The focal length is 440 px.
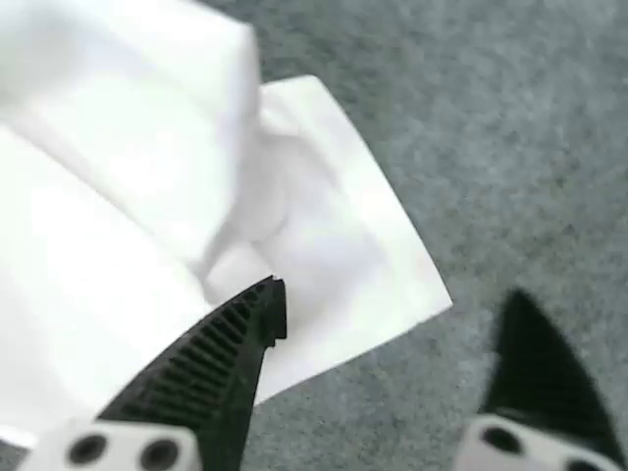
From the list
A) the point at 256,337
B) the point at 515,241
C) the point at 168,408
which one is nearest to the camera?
the point at 168,408

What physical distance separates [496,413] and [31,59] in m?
0.168

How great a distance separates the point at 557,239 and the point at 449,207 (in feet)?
0.151

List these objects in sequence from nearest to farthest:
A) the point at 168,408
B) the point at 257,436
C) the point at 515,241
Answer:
the point at 168,408 < the point at 515,241 < the point at 257,436

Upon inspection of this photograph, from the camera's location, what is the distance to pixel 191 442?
0.074m

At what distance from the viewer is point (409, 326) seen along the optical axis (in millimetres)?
193

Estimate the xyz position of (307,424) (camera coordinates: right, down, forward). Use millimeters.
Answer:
(0, 94, 216)

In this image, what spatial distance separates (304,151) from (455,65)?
2.42 inches

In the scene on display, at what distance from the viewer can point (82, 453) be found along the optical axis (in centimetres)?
7.2

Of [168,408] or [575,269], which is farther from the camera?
[575,269]

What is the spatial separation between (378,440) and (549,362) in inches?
5.87

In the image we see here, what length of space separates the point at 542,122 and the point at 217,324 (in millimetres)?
133

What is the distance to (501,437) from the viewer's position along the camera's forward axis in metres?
0.073

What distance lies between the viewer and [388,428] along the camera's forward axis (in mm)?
216

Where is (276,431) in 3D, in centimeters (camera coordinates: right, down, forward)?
(-1.6, 9.8, 21.8)

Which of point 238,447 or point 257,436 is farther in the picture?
point 257,436

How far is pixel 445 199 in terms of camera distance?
17.2 cm

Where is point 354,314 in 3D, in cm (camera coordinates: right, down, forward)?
(2.0, 3.6, 18.8)

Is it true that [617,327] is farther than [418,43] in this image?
Yes

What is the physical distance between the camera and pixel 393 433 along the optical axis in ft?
0.711

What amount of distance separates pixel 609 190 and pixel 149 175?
0.172 metres

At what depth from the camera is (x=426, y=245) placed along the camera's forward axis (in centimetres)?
18.0

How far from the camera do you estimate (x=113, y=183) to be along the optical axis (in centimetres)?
16.0
